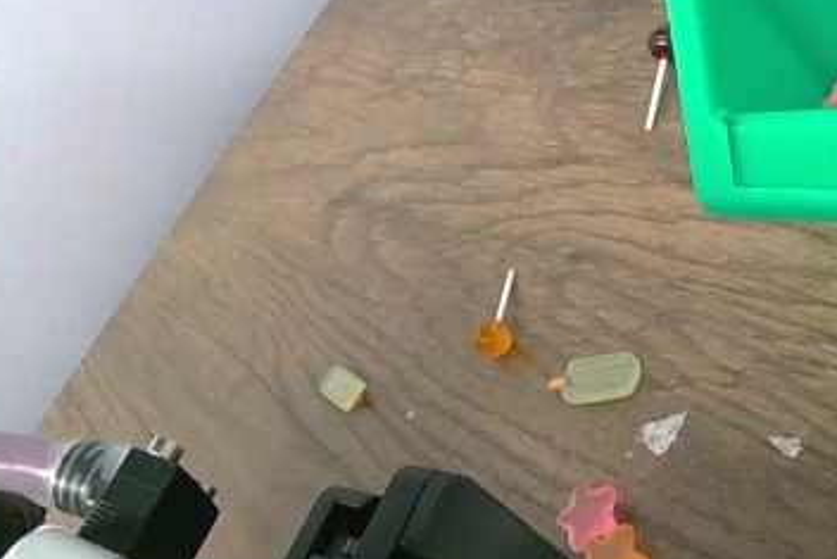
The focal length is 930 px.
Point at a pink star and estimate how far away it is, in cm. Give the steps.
Location: (588, 519)
Edge pixels: (587, 486), (587, 550)
Size in pixels = 550 - 486 = 64 px
Actual size ≈ 2.0 cm
Distance = focal length * actual size / size in pixels = 930 * 2.0 / 64 = 29.1 cm
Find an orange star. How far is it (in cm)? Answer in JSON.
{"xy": [614, 557], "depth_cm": 26.3}
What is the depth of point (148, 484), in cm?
14.0
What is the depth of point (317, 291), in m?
0.469
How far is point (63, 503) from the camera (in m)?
0.146
